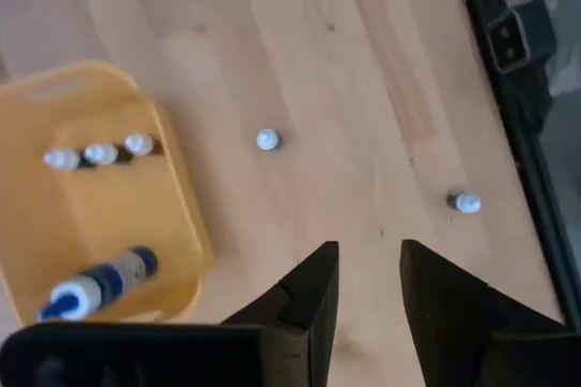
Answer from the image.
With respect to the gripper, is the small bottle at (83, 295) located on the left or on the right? left
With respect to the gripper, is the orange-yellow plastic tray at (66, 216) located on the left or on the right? left
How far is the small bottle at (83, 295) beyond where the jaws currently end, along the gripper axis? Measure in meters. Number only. 0.11
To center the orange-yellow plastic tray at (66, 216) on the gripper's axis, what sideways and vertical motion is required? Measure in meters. 0.26 to the left / 0.07 down
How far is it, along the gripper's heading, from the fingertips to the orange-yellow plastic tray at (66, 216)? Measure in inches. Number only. 8
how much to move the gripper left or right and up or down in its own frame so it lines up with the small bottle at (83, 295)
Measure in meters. 0.19 to the left / 0.09 down
